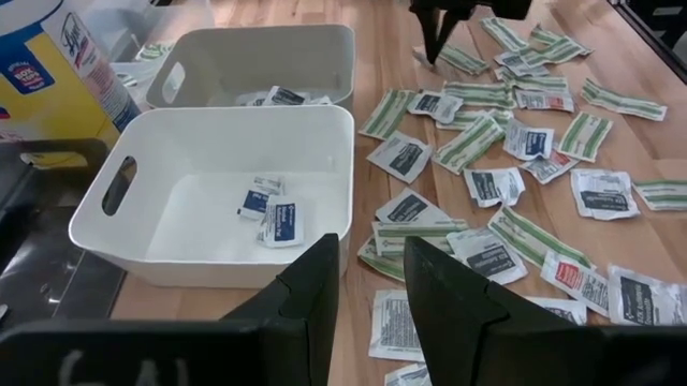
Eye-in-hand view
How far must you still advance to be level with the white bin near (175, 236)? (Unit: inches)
7.4
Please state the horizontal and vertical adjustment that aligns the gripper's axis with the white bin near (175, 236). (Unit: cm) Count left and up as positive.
16.6, -8.7
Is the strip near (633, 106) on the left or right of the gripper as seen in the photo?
right
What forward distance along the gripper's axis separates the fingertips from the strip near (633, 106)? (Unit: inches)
12.0
